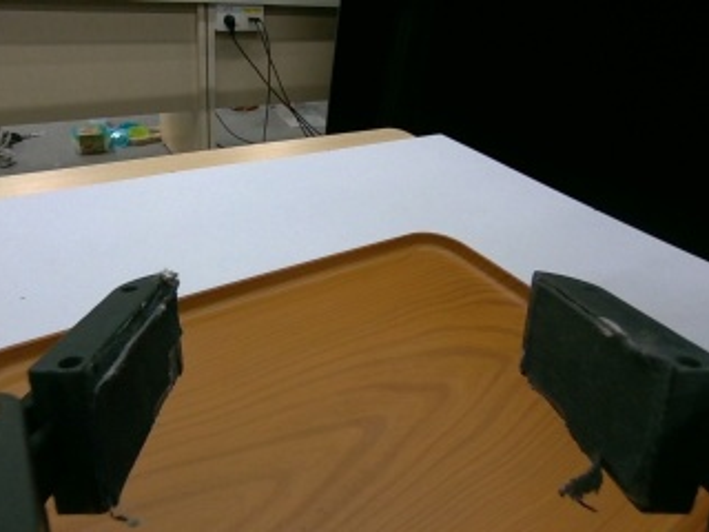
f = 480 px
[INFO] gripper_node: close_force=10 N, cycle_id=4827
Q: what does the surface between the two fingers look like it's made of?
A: Wood, or a wood-grain finish
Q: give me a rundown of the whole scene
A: An empty brown wood-grain tray sits on a white surface, with two worn dark gripper fingers reaching in from either side. Behind it are a light wooden edge, a wall outlet with black cables, and some small clutter on the left. The upper right is taken up by a large black area.
Q: Which is the more distant of the tray at pixel <344, 366> and the point at <648, 440>?
A: tray at pixel <344, 366>
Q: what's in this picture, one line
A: A view between two dark gripper fingers of an empty brown tray on a white surface, with cables and some clutter in the background.
Q: In this photo, does the point at <63, 29> lie less than 0.63 m from the point the shot was taken from? True or false?
A: False
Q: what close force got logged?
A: The logged close force is 10 N.
